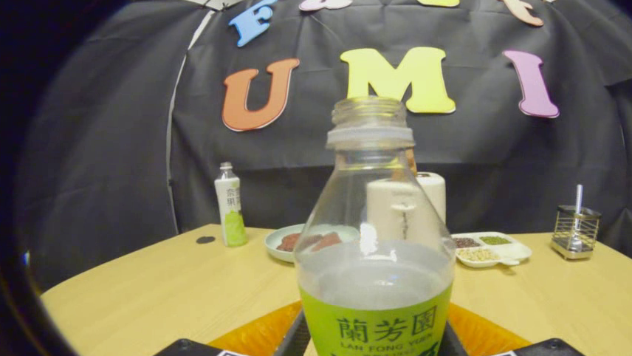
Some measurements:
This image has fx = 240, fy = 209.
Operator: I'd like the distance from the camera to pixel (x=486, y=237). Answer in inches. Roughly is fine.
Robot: 15
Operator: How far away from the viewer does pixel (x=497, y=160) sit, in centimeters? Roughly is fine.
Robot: 50
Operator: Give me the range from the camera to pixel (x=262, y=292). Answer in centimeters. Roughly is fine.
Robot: 30
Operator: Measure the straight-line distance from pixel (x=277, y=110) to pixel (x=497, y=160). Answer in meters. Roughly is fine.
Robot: 0.69
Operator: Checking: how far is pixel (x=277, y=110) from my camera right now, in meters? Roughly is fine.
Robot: 0.75
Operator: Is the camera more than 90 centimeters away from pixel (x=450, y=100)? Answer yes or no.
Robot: no
